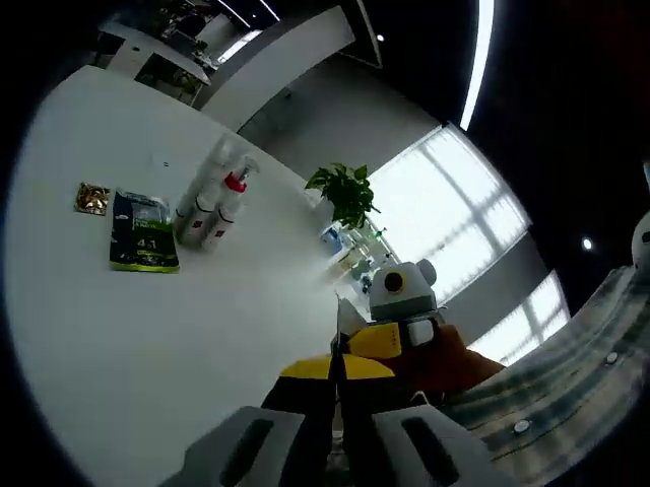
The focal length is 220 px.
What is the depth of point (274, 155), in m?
2.821
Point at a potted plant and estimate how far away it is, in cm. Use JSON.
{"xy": [345, 193], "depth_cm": 103.2}
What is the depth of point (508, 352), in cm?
187.5
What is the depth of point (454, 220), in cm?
217.5
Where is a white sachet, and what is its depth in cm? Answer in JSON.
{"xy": [342, 323], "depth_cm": 13.1}
